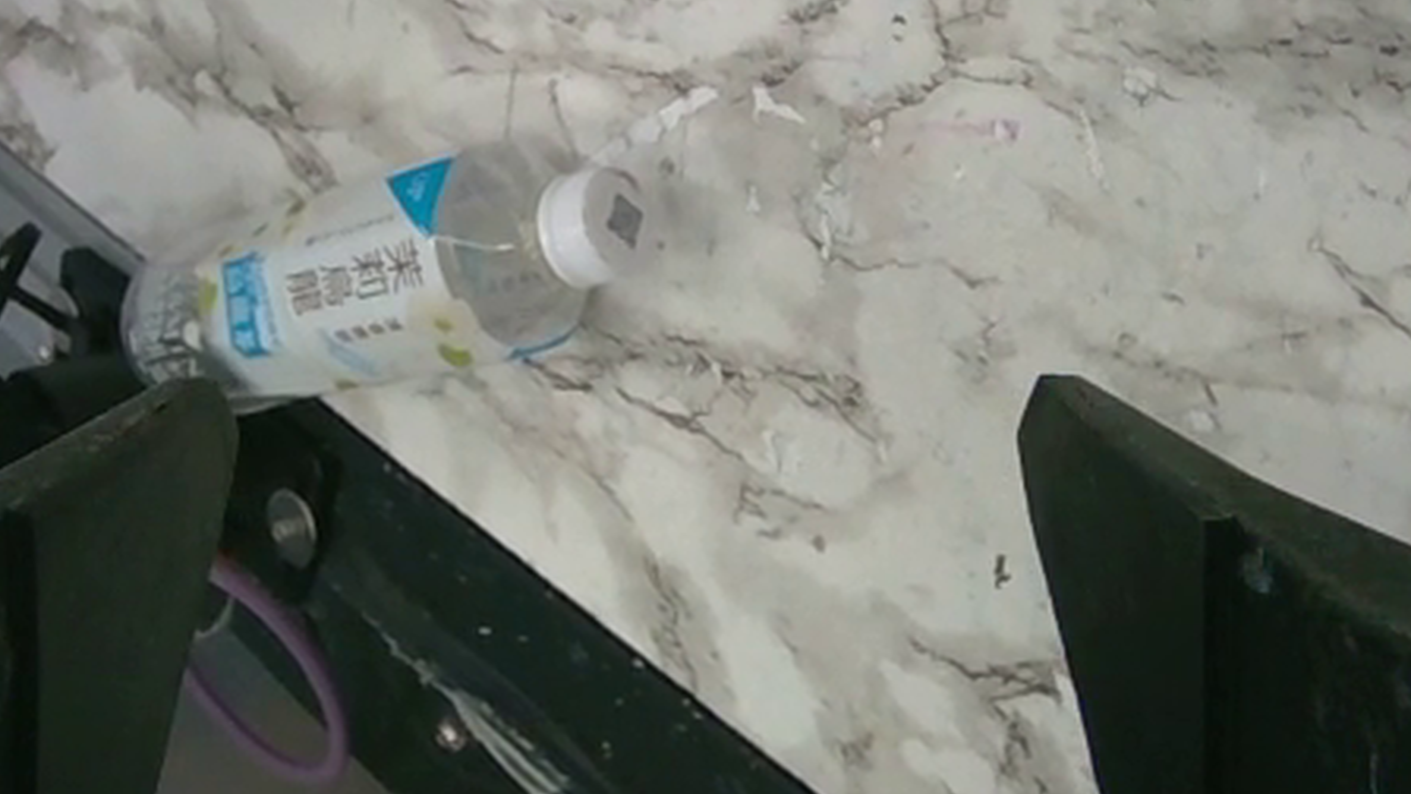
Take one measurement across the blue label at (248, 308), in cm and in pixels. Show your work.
Physical span ~ 3.1 cm
Opposite edges: (242, 257), (255, 357)
Span in pixels = sqrt((255 - 242)**2 + (357 - 257)**2) = 101 px
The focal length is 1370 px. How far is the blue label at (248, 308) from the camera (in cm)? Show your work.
Depth = focal length * physical span / span in pixels = 1370 * 3.1 / 101 = 42.0 cm
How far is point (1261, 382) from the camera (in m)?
0.285
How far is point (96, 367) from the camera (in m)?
0.513
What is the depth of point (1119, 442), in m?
0.119
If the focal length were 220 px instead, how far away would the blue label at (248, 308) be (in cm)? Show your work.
Depth = focal length * physical span / span in pixels = 220 * 3.1 / 101 = 6.8 cm
